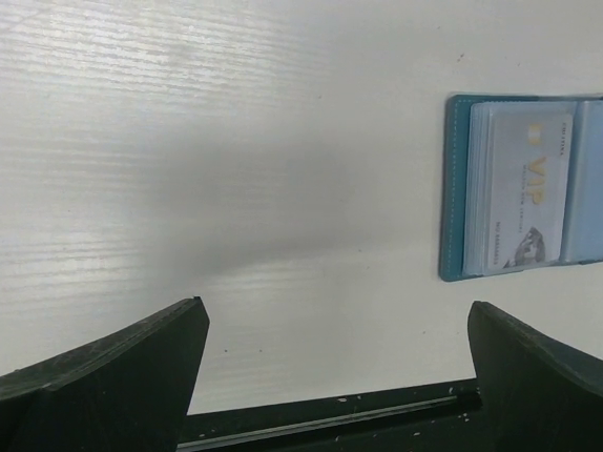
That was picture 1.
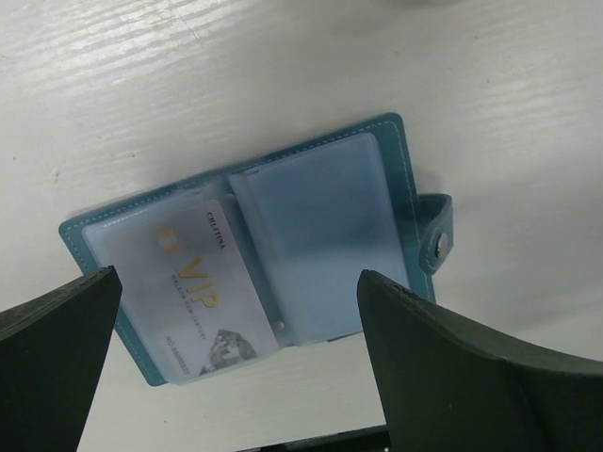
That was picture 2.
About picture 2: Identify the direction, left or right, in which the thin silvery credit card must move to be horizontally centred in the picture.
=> Right.
